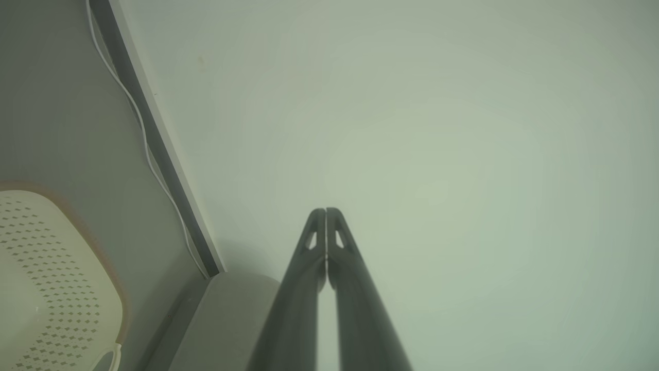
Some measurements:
[request] Which of the spot at pixel (154, 130) and the spot at pixel (551, 248) is the camera farther from?
[reply] spot at pixel (551, 248)
[request] distance from camera to the spot at pixel (414, 132) in centimeters?
[reply] 63.5
[request] what depth is the spot at pixel (156, 211) at
[centimeters]
[reply] 68.8
[request] Which is closer: the spot at pixel (182, 115), the spot at pixel (419, 235)?
[reply] spot at pixel (182, 115)
[request] How much distance separates the camera from the spot at pixel (413, 133) in centimeters?
[reply] 63.5
